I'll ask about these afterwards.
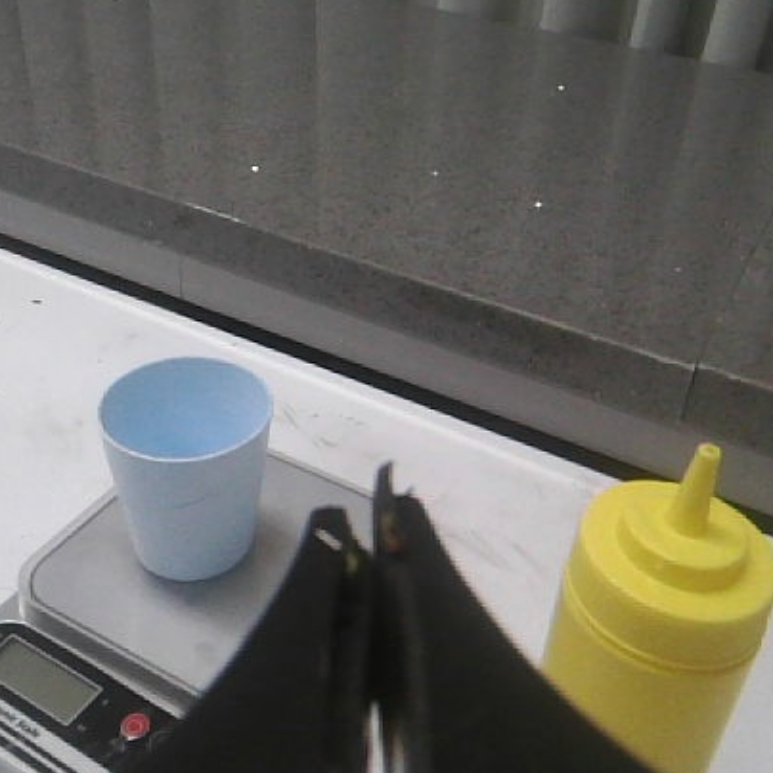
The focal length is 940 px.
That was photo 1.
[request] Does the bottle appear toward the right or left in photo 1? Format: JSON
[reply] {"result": "right"}
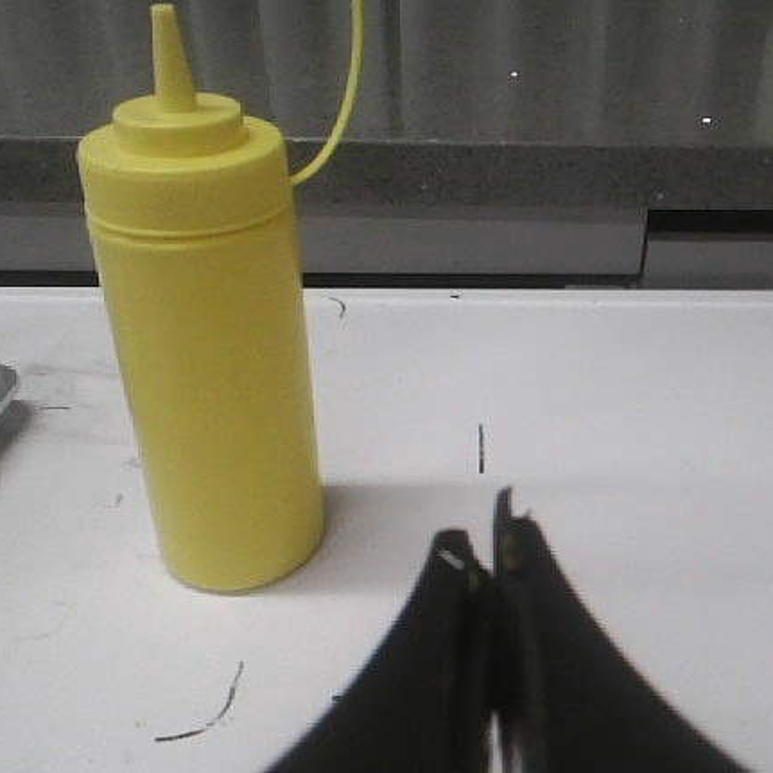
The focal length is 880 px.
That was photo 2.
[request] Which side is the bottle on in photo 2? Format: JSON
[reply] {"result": "left"}
